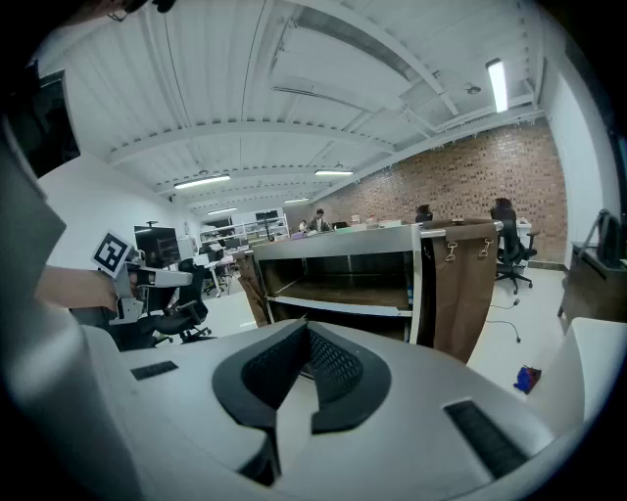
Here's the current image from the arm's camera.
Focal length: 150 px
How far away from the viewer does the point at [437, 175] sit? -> approx. 2.36 metres
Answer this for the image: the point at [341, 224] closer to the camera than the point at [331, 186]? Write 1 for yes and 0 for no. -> 1
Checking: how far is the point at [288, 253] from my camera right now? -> approx. 0.63 metres
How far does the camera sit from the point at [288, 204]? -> approx. 4.79 metres
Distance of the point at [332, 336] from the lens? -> approx. 0.08 metres
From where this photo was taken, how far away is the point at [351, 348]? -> approx. 0.07 metres
